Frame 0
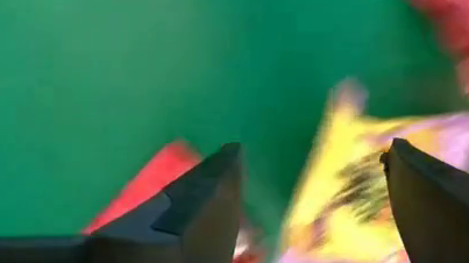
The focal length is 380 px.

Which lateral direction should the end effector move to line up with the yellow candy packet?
right
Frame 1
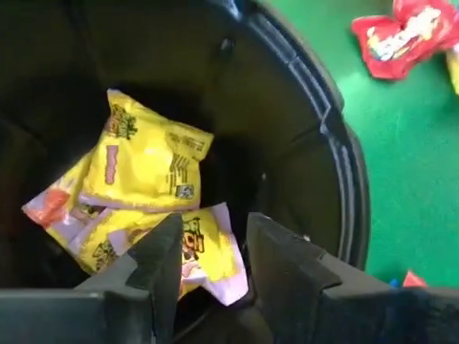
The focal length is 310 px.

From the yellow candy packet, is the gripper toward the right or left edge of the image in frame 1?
right
